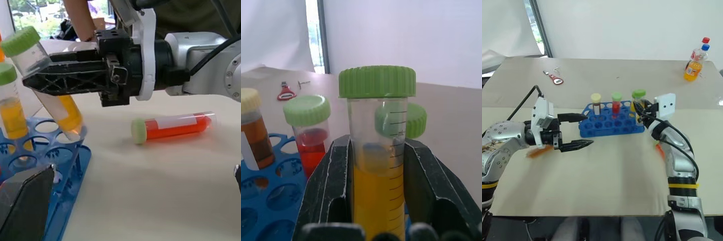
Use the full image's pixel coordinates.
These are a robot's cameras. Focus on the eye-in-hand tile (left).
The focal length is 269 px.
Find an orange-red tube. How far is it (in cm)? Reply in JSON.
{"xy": [174, 126], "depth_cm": 36.0}
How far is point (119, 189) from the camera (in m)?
0.31
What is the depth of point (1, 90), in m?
0.26
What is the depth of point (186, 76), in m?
0.25
